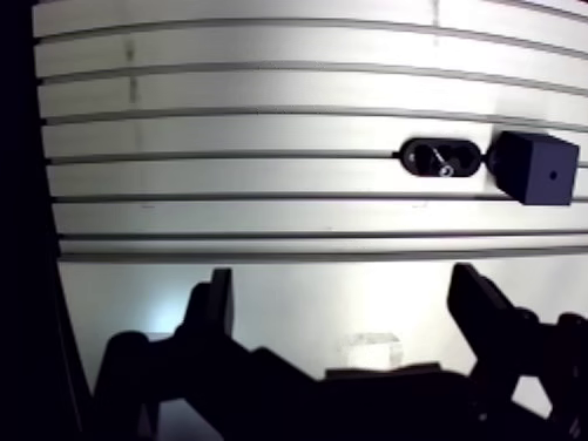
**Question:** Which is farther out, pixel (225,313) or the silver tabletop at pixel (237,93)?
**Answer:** the silver tabletop at pixel (237,93)

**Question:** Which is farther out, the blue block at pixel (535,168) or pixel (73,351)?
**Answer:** pixel (73,351)

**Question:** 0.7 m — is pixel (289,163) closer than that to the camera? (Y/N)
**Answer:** Y

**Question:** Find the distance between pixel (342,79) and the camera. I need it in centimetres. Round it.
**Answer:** 48 cm

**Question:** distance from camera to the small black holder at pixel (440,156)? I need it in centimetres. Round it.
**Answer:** 50 cm

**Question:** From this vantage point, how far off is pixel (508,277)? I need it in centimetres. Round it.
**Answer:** 57 cm

